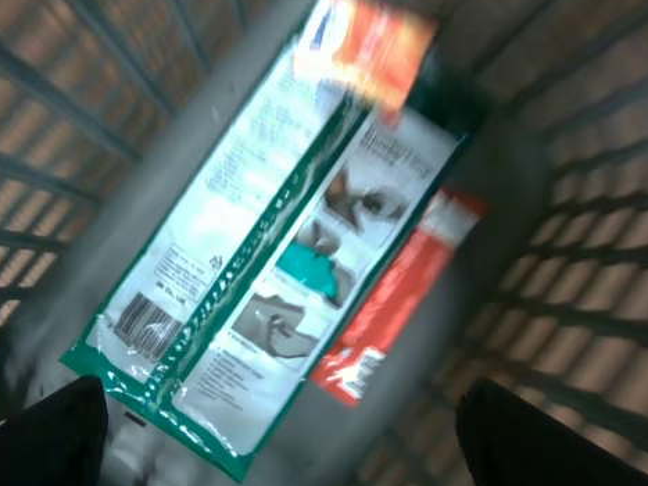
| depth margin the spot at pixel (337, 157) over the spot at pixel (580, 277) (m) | 0.051 |
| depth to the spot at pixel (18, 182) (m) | 0.193 |
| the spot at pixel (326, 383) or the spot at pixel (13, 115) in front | spot at pixel (13, 115) |
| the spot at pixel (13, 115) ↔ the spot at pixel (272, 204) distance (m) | 0.154 |
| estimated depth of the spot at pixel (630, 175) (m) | 0.256 |
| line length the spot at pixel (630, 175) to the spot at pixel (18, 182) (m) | 0.309 |
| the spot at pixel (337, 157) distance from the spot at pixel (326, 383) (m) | 0.147 |
